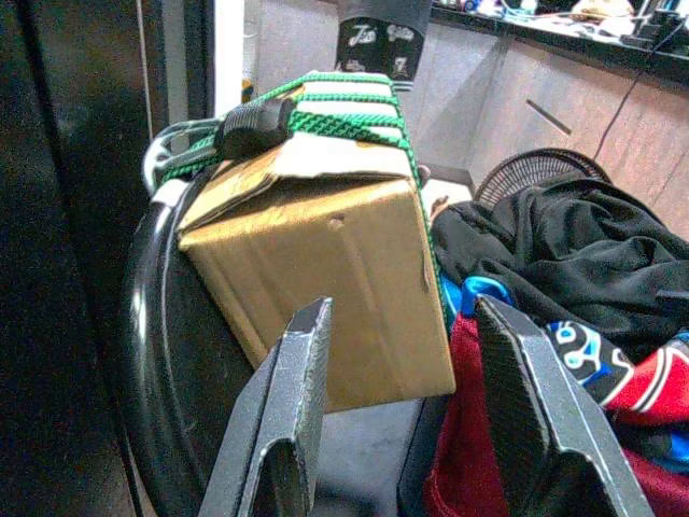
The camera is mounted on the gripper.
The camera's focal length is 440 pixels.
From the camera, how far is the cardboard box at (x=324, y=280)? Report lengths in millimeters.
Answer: Estimated at 213 millimetres.
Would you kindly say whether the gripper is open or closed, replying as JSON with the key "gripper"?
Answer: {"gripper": "open"}
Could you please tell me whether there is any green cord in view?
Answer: Yes, there is.
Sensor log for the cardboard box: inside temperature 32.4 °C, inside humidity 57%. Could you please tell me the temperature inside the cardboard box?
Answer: 32.4 °C
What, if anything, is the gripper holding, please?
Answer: Nothing, as far as can be seen.
